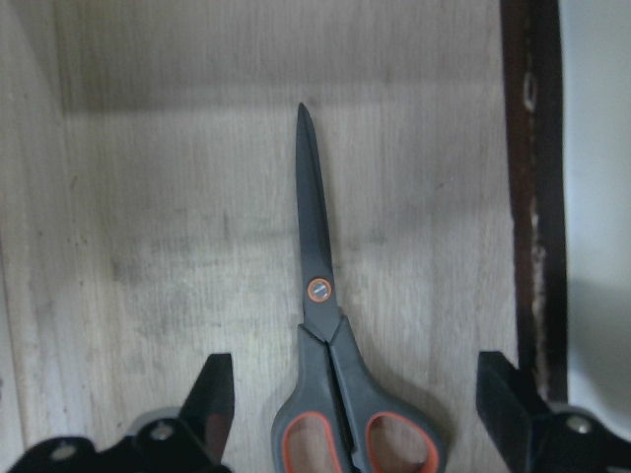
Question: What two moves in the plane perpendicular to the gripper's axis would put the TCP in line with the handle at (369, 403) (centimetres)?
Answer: right by 1.1 / down by 2.2

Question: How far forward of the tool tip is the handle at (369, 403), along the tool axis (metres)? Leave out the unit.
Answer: 0.044

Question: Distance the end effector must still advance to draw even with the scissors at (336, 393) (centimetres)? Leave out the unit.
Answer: 4.5

